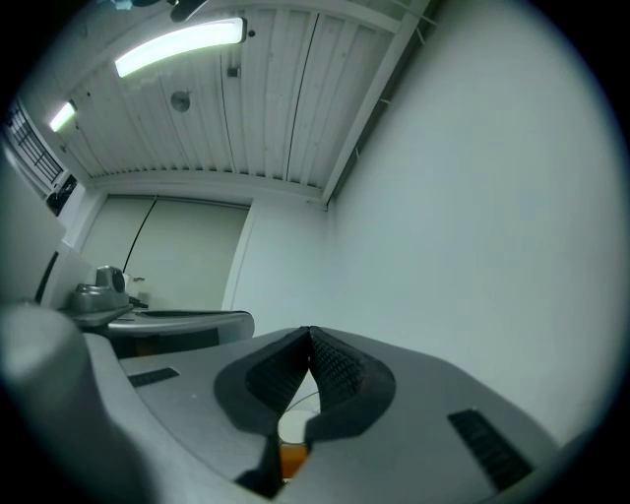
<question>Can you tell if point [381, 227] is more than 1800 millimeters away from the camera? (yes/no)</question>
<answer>no</answer>
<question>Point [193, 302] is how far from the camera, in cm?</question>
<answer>I'd say 134 centimeters.</answer>
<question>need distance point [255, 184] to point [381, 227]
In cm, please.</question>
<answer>Just about 164 centimeters.</answer>
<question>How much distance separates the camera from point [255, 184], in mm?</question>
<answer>Its depth is about 1759 millimeters.</answer>
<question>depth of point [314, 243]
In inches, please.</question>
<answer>Point [314, 243] sits about 67 inches away.</answer>
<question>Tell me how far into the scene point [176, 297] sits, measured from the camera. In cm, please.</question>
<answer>I'd estimate 132 centimeters.</answer>
